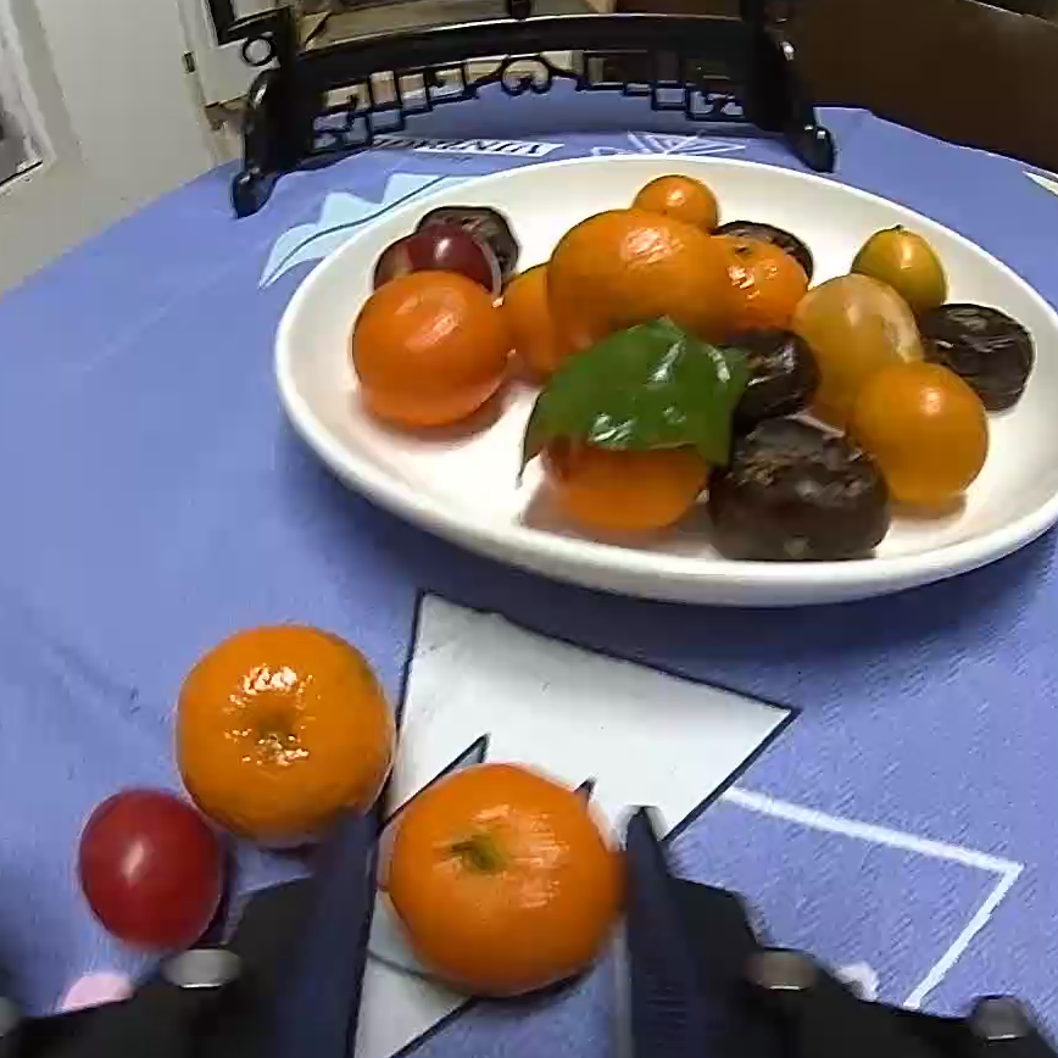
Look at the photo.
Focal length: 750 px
1. Tell me how wide the small orange mandarin @ 504,878 is. In centimetres, please. Roughly is fine.
4 centimetres.
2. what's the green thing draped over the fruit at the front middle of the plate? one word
Leaf
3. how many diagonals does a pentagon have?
A pentagon has five diagonals.
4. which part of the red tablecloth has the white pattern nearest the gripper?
The tablecloth is blue, not red, and the white pattern nearest the gripper is right between its jaws.
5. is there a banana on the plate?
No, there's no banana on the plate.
